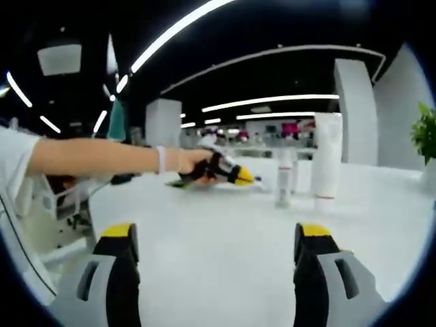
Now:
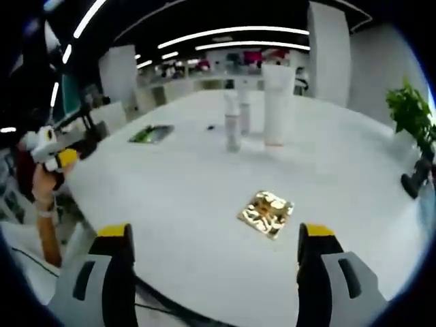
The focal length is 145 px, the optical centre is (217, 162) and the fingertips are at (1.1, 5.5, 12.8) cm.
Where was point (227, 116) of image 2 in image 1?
[281, 168]
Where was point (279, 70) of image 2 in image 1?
[329, 117]
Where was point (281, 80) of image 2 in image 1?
[331, 127]
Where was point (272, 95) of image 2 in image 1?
[325, 142]
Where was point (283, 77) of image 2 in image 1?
[334, 123]
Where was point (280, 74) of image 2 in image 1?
[330, 121]
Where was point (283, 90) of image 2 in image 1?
[334, 137]
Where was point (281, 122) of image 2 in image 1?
[333, 171]
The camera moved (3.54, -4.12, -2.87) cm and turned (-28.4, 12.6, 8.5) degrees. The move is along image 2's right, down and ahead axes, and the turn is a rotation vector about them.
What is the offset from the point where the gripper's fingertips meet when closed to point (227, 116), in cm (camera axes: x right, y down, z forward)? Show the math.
In image 1: (281, 168)
Lens distortion: too large to triangulate
Depth ≈ 28.1 cm
Right of the camera ≈ 2.2 cm
Down from the camera ≈ -9.3 cm
Offset = (right, down, depth) - fingertips = (2.2, -9.3, 28.1) - (1.1, 5.5, 12.8) = (1.1, -14.8, 15.3) cm
Between the fingers? no
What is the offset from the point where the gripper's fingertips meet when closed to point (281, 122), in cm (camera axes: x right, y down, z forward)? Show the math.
In image 1: (333, 171)
Lens distortion: too large to triangulate
Depth ≈ 24.0 cm
Right of the camera ≈ 11.7 cm
Down from the camera ≈ -7.4 cm
Offset = (right, down, depth) - fingertips = (11.7, -7.4, 24.0) - (1.1, 5.5, 12.8) = (10.6, -12.9, 11.2) cm
Between the fingers? no
